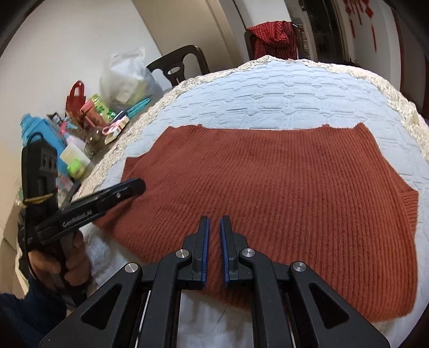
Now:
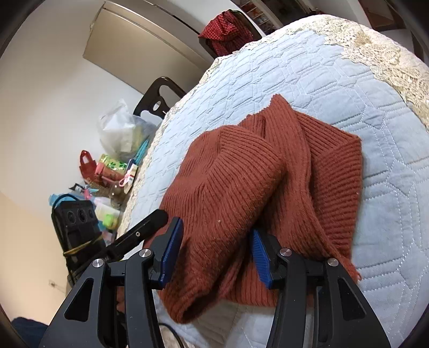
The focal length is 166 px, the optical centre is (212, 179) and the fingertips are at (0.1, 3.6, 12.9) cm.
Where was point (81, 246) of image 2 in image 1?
[45, 197]
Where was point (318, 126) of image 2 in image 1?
[391, 169]
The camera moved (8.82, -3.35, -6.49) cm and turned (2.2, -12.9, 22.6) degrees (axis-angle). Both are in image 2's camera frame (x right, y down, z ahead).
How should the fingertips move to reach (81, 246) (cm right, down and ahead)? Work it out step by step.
Same point in image 1: (45, 197)
Lens distortion: too large to triangulate
Depth ≈ 14.3 cm
Right of the camera ≈ -16.2 cm
Down from the camera ≈ 8.3 cm
Offset = (right, down, depth) − fingertips = (-16.2, 8.3, 14.3) − (0.1, 3.6, 12.9) = (-16.3, 4.7, 1.4) cm
Would closing now pinch that exact spot? no
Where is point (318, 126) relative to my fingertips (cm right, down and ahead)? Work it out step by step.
Same point in image 1: (391, 169)
Lens distortion: too large to triangulate
Depth ≈ 11.4 cm
Right of the camera ≈ 9.0 cm
Down from the camera ≈ -4.5 cm
Offset = (right, down, depth) − fingertips = (9.0, -4.5, 11.4) − (0.1, 3.6, 12.9) = (8.9, -8.1, -1.5) cm
Would closing now pinch that exact spot? no
